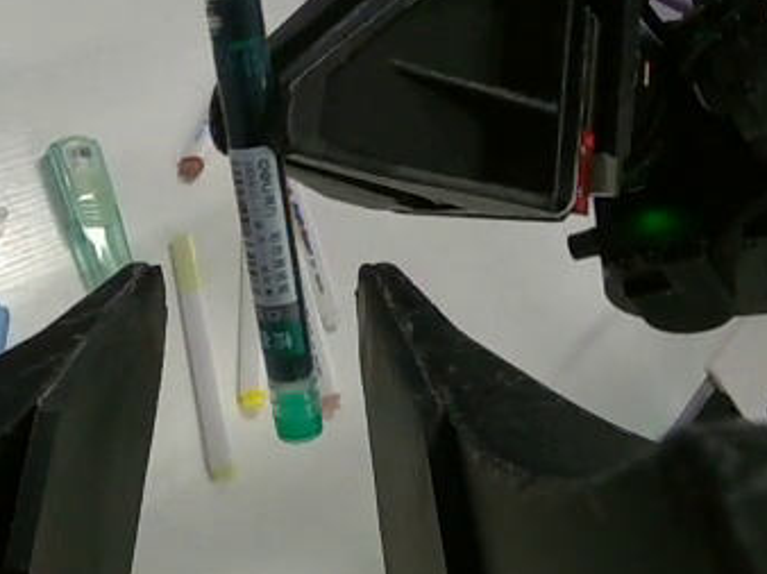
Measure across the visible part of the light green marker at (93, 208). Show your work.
Real size ≈ 2.9 cm
Edges: (60, 220), (116, 201)
Size in the image = √((116 − 60)² + (220 − 201)²) = 59 px
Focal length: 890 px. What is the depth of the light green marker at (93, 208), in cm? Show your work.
Depth = focal length × real size / size in the image = 890 × 2.9 / 59 = 43.7 cm
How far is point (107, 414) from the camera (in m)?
0.104
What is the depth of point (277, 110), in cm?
15.7
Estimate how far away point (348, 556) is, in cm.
42.8
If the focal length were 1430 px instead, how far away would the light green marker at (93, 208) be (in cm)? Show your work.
Depth = focal length × real size / size in the image = 1430 × 2.9 / 59 = 70.3 cm
